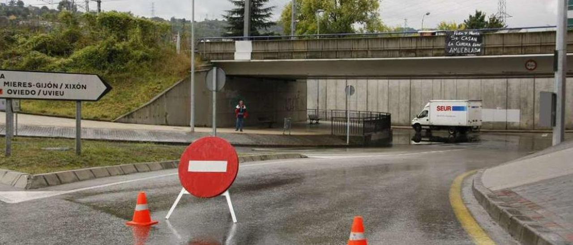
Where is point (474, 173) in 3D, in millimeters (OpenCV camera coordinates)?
(4828, 1303, 14547)

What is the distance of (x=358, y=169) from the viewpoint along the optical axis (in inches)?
574

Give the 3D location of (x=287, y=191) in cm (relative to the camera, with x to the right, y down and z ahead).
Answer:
(1, 122, 1008)

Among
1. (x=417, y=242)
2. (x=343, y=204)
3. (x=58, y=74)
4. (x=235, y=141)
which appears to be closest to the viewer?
(x=417, y=242)

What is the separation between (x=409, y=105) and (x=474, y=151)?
99.7ft

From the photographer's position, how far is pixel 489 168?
14.2 meters

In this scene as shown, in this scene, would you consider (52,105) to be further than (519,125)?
No

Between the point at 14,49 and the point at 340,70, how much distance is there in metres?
20.7

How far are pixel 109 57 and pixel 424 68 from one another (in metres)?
19.1

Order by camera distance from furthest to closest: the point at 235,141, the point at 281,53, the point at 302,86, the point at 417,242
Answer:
1. the point at 302,86
2. the point at 281,53
3. the point at 235,141
4. the point at 417,242

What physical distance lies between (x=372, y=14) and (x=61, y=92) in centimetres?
5879

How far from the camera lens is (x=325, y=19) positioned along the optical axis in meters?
67.8

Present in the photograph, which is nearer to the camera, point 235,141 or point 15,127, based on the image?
point 15,127

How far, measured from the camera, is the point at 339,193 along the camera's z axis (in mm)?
9953

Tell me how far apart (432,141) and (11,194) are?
95.6ft

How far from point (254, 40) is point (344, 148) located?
1079cm

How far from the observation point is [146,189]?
10.1 meters

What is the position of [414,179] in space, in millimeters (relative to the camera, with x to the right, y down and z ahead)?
(2863, 1264, 12664)

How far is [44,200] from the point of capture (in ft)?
28.1

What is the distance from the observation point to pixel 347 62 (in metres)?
33.1

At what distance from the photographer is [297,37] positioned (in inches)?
1438

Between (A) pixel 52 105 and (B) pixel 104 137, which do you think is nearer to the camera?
(B) pixel 104 137

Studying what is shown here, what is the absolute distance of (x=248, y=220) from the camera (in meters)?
7.43
